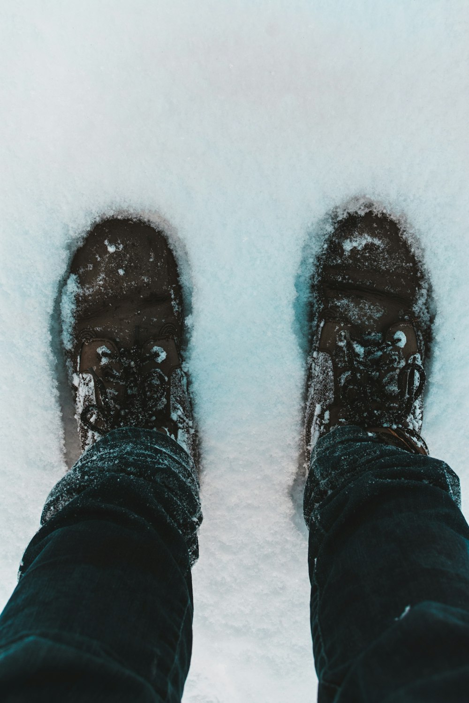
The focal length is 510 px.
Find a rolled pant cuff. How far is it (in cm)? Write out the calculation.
Location: (140, 467)
Endpoints: (74, 464), (198, 486)
Apparent span = √((198 - 74)² + (486 - 464)²) = 126 px
Real span ≈ 12.5 cm
Distance from the camera = focal length × real span / apparent span = 510 × 12.5 / 126 = 50.6 cm
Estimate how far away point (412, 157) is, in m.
0.604
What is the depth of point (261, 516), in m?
0.668
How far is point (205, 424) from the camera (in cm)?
65.1
